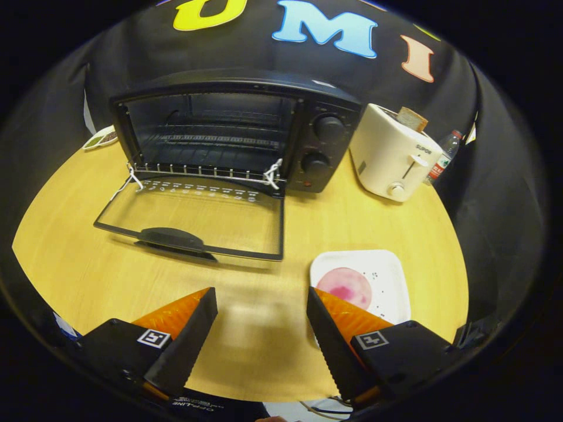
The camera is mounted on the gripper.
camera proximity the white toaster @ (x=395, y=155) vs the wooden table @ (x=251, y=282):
wooden table
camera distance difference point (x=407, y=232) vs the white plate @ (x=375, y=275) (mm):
72
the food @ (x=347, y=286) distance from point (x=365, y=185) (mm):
238
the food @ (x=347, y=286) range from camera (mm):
217
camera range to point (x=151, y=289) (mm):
171
